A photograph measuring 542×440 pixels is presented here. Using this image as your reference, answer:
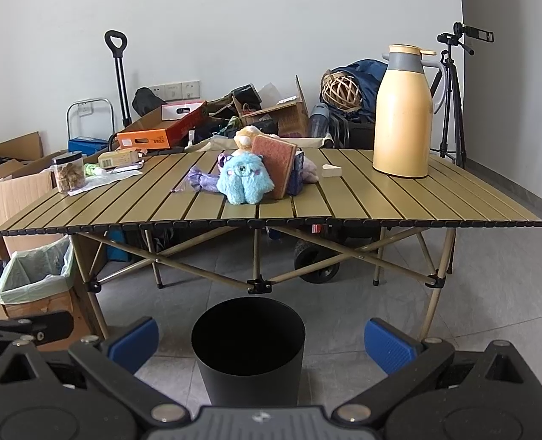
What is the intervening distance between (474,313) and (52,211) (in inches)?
51.88

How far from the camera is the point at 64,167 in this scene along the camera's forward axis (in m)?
0.680

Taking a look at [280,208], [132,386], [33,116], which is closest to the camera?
[132,386]

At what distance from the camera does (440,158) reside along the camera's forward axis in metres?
0.904

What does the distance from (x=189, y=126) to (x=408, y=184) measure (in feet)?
2.683

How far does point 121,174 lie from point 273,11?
3.524ft

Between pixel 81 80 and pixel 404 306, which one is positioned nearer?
pixel 404 306

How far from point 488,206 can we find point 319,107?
75.7 cm

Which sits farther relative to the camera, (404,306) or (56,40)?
(56,40)

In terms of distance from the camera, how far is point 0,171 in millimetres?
1237

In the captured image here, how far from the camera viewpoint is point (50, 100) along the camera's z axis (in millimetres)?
1360

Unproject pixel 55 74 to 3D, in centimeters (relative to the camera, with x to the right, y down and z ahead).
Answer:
(-117.0, -83.2, 130.7)

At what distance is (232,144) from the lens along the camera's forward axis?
1016 millimetres

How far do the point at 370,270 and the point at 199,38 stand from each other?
1.314 metres

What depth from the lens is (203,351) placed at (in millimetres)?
594

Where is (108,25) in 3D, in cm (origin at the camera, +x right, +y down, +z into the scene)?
(-81.7, -102.1, 124.1)

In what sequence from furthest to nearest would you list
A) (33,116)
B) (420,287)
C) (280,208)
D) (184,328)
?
(33,116)
(420,287)
(184,328)
(280,208)

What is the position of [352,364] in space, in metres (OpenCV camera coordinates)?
(0.228, 0.399, 0.792)

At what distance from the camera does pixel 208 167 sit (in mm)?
800

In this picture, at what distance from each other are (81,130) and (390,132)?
60.66 inches

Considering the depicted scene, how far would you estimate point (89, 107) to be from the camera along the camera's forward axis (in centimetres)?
141.0

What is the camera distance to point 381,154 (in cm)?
70.9

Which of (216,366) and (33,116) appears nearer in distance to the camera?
(216,366)
